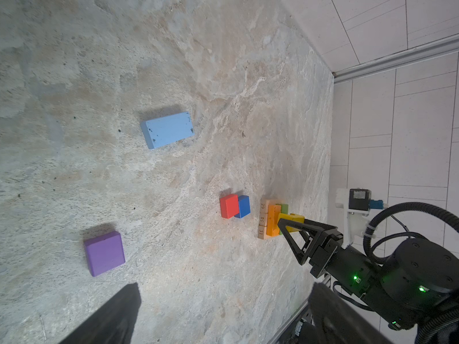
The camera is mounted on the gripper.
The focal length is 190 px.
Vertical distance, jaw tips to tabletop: 159 millimeters
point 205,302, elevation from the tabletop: 0 millimeters
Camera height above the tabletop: 222 millimeters
